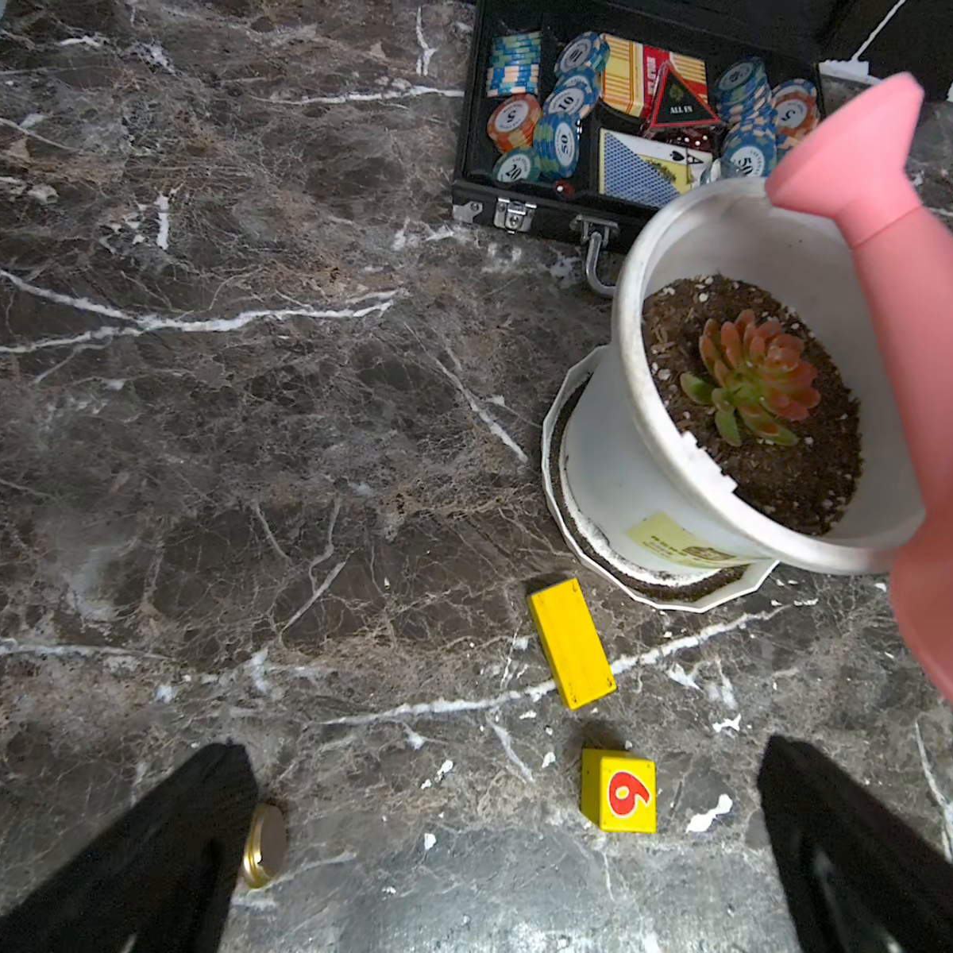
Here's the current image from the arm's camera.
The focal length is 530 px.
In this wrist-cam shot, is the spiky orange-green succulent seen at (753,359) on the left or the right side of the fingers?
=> Right, that's it.
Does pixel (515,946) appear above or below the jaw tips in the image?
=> In the image, pixel (515,946) is below the jaw tips.
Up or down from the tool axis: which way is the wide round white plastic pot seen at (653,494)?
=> In the gripper's own frame, pointing straight at the wide round white plastic pot seen at (653,494) requires the gripper to move down.
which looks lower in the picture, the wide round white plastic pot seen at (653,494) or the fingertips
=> In the picture, the fingertips appear lower than the wide round white plastic pot seen at (653,494).
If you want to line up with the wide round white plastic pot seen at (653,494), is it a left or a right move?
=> It's right for the wide round white plastic pot seen at (653,494).
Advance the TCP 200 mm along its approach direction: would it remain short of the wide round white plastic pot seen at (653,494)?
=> no
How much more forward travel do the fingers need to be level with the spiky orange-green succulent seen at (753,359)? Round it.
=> Around 17 cm to go.
